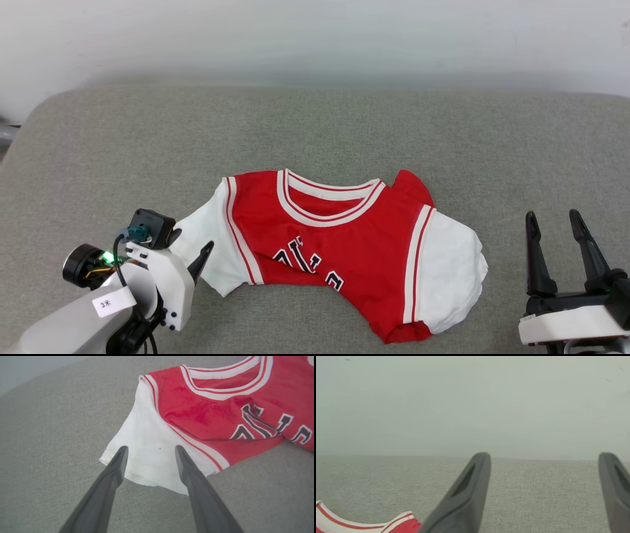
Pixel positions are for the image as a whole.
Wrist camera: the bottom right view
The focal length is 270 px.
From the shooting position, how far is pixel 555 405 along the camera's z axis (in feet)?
1.95

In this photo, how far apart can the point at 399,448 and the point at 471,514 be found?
2.358 feet

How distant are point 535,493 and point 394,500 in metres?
0.19

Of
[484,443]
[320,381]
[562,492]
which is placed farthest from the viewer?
[320,381]

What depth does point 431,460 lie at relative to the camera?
0.52 meters

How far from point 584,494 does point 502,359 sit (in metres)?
0.37

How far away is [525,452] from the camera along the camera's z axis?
666mm

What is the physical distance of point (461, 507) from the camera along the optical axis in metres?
0.09

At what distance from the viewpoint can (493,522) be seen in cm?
31.5

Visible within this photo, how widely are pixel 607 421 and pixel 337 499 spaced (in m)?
0.52

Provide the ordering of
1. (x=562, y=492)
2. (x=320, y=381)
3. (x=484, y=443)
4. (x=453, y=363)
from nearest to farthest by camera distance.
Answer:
(x=562, y=492) < (x=453, y=363) < (x=484, y=443) < (x=320, y=381)

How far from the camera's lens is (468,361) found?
62.1 cm

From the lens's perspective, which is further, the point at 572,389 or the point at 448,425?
the point at 448,425

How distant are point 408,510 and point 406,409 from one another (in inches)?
15.83

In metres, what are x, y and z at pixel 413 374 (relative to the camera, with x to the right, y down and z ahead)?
(-0.135, -0.163, 0.681)

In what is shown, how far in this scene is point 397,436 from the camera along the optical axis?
0.77 m

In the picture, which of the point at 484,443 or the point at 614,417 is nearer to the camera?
the point at 614,417

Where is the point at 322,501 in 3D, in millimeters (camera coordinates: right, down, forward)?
(-185, 72, 390)

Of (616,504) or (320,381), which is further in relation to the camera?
(320,381)

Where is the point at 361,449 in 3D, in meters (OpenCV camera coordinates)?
(-0.294, 0.012, 0.827)

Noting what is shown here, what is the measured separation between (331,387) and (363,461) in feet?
1.04

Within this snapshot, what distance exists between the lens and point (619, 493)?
76mm

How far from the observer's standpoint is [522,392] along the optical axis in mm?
606
